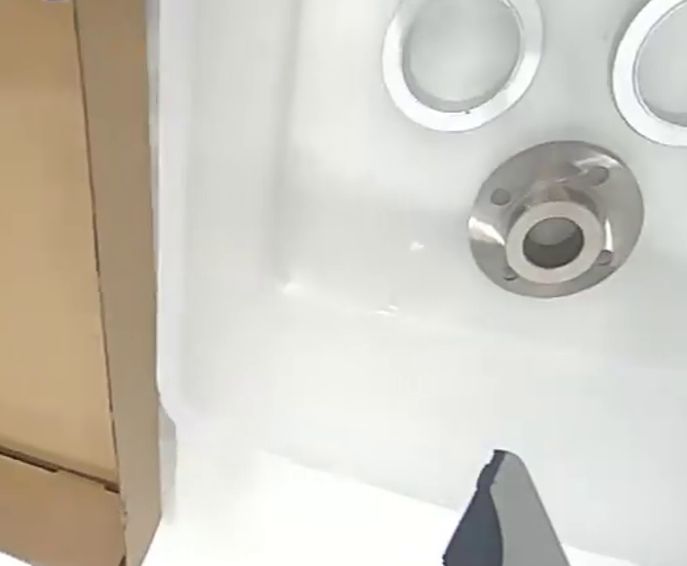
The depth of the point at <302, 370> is 316 mm.
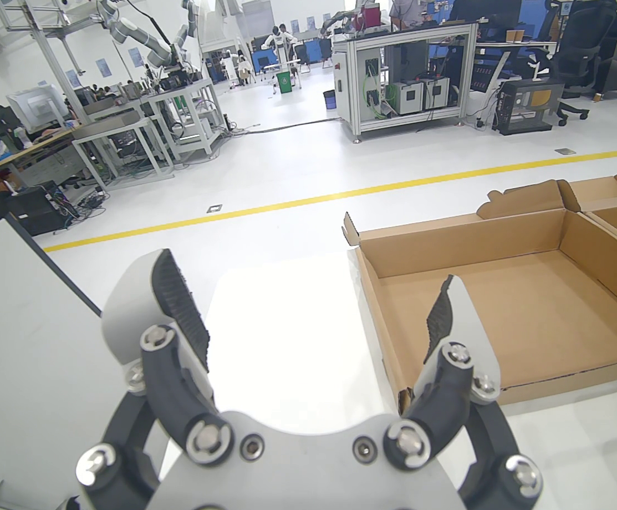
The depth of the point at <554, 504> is 180 mm.
